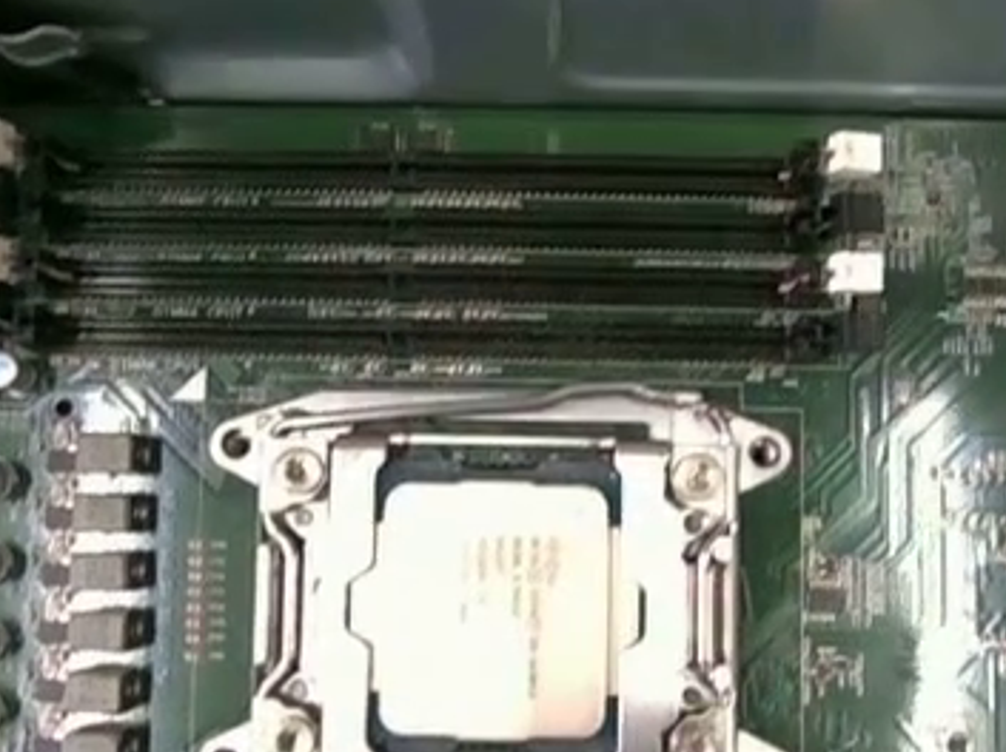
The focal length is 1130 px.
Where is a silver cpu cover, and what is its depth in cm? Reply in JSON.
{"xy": [500, 571], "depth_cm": 19.2}
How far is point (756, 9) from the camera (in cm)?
17.2
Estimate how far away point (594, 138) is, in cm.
20.5
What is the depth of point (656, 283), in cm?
20.1
